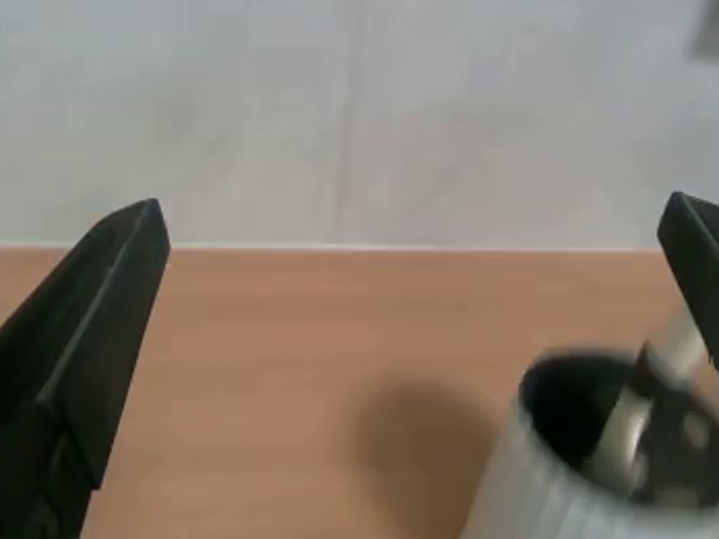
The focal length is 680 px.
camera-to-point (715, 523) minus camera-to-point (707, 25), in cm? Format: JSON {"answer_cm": -47.1}
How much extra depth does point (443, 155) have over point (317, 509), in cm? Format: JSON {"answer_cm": 32.6}
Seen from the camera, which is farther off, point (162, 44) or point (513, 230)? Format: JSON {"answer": "point (513, 230)"}
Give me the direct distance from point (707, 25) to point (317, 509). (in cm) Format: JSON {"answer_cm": 76.6}
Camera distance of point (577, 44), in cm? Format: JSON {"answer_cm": 82.9}
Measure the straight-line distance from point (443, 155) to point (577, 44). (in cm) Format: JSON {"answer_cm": 21.9}
